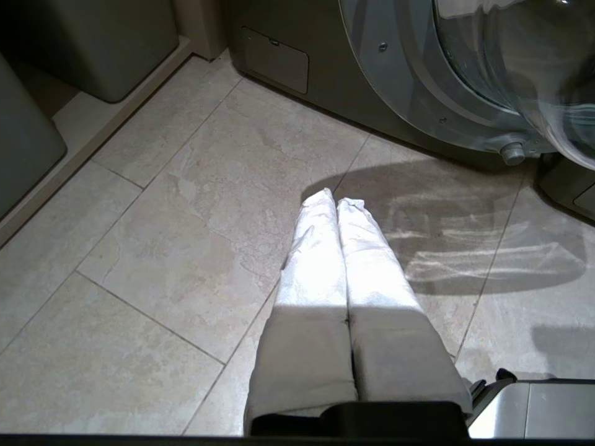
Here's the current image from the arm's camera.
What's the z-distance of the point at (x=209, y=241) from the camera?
approximately 77.5 cm
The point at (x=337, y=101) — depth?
approximately 85.9 cm
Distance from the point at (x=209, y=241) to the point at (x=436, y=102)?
approximately 50.2 cm
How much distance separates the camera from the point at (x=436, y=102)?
approximately 42.0 cm
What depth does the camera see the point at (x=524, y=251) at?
approximately 77.1 cm
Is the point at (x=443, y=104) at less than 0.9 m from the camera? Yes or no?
yes
